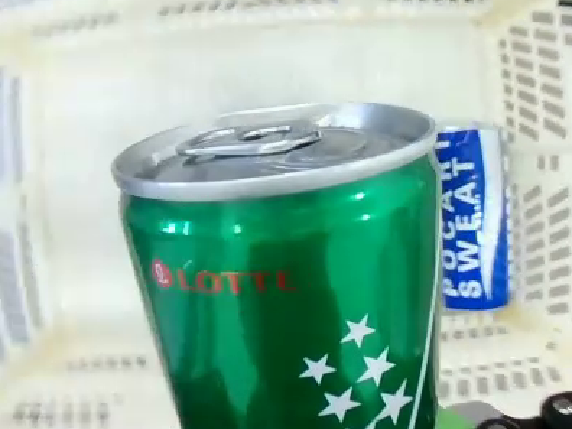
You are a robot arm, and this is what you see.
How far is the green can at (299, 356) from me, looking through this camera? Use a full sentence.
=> From the lens, the green can at (299, 356) is about 84 millimetres away.
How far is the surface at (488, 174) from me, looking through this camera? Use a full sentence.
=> From the lens, the surface at (488, 174) is about 345 millimetres away.
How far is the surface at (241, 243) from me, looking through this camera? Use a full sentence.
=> From the lens, the surface at (241, 243) is about 80 millimetres away.
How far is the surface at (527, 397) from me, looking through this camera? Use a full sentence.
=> From the lens, the surface at (527, 397) is about 243 millimetres away.
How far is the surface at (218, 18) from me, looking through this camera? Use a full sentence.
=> From the lens, the surface at (218, 18) is about 375 millimetres away.
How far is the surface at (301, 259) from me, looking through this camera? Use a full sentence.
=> From the lens, the surface at (301, 259) is about 80 millimetres away.
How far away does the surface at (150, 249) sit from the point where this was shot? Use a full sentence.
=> The camera sees the surface at (150, 249) at a depth of 88 millimetres.
